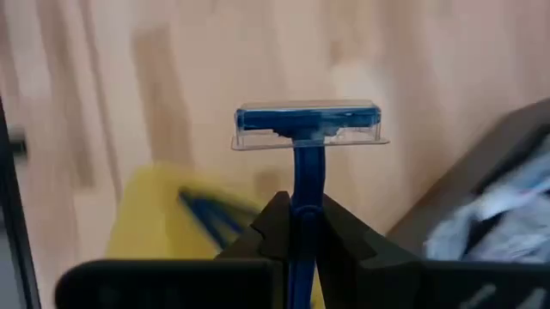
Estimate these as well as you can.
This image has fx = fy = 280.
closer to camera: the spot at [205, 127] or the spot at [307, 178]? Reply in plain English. The spot at [307, 178], by the look of it.
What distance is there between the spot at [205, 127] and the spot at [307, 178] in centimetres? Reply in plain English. My estimate is 19.6 cm.
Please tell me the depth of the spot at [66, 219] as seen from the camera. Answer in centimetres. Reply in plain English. Looks like 27.1 cm.
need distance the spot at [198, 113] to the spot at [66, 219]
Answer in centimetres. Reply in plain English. Close to 16.8 cm.
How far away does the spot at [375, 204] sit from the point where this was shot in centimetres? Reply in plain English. About 24.7 cm from the camera.
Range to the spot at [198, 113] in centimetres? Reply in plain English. Roughly 26.2 cm from the viewpoint.
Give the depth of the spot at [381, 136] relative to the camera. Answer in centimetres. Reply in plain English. The camera is 24.7 cm from the spot at [381, 136].
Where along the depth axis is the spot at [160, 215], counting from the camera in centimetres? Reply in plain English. It's about 26.3 cm away.
